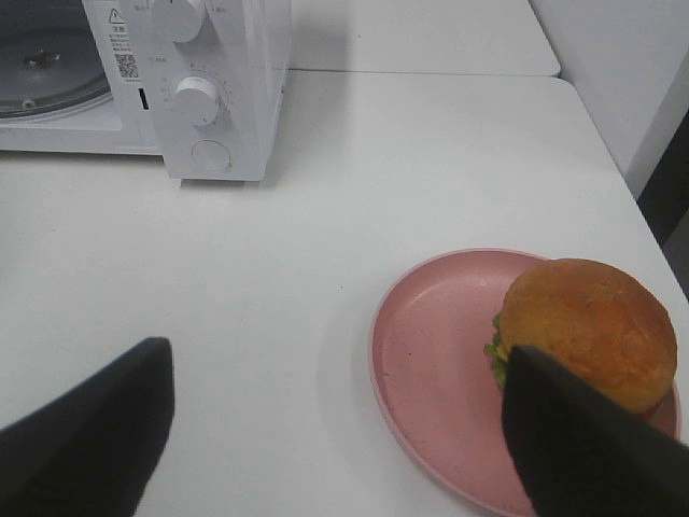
Does the burger lie closer than 41 cm to the tips of the claw? Reply YES or NO.
YES
